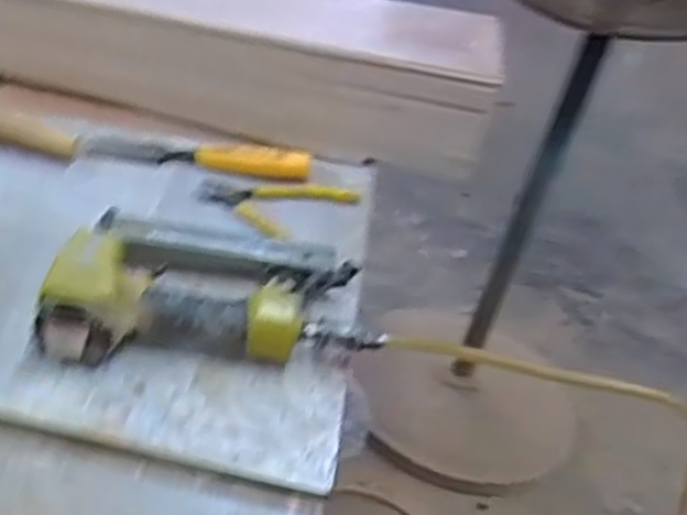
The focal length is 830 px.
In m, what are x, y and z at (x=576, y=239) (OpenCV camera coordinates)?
(0.497, -0.041, 2.000)

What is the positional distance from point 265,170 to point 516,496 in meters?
0.86

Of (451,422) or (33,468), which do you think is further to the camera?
(451,422)

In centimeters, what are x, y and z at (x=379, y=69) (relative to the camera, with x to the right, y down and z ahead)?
(3.2, -18.5, 84.6)

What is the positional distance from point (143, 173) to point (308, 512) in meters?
0.39

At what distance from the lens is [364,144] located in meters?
0.88

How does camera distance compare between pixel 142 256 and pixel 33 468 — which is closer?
pixel 33 468

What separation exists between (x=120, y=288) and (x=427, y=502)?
3.035 feet

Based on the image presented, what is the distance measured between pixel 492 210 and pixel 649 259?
360 millimetres

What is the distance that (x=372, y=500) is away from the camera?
54.87 inches

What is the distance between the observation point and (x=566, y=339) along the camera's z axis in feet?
5.80

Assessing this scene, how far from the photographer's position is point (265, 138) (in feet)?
2.91

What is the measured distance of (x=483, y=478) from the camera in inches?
57.35

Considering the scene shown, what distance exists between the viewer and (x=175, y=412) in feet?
1.95

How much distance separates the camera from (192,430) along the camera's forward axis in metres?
0.58

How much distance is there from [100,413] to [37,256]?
7.37 inches

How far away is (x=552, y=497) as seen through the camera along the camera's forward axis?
147.3 cm

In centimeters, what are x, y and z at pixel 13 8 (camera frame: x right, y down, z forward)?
(-34.7, -26.6, 83.2)

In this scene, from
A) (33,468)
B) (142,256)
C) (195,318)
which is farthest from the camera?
(142,256)

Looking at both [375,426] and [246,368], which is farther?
[375,426]

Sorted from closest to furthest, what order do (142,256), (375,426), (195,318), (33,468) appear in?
(33,468) → (195,318) → (142,256) → (375,426)

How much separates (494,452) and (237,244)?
91.1 centimetres

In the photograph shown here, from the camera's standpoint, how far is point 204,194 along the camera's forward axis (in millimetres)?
796
